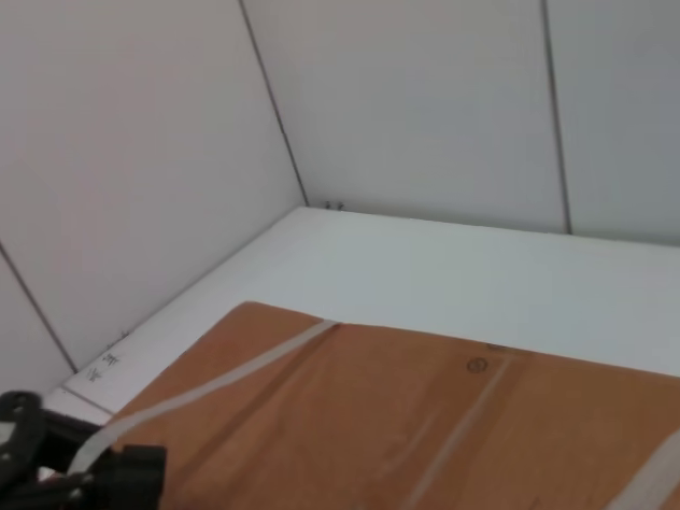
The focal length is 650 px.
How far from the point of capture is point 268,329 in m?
0.689

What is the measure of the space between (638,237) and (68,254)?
0.597m

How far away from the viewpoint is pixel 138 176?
0.757 metres

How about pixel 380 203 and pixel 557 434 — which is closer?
pixel 557 434

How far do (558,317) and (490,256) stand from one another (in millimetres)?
141

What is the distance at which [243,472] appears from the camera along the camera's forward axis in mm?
518

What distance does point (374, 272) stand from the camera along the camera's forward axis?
773 mm

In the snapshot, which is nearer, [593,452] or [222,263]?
[593,452]

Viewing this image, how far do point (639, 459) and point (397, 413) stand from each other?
180 millimetres

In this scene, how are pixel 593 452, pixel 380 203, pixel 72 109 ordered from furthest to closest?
pixel 380 203, pixel 72 109, pixel 593 452

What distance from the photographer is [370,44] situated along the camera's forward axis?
749 millimetres

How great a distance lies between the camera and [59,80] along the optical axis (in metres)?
0.674

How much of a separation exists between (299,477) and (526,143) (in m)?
0.414

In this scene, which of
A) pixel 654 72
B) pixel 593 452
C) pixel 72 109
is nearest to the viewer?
pixel 593 452

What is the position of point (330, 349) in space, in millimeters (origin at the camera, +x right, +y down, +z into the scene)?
(-9, 91, 628)

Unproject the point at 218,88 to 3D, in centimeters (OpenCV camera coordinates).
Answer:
(-15.1, -20.8, 82.1)

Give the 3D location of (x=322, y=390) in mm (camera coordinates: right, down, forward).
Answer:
(-16, 120, 579)

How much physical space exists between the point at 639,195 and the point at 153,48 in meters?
0.544

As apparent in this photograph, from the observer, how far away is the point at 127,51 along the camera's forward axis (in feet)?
2.373

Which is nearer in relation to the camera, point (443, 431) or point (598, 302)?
point (443, 431)

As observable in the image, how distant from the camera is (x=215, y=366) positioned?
2.149 feet

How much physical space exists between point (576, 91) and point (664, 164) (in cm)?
10.5

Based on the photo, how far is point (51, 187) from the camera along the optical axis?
2.245 feet
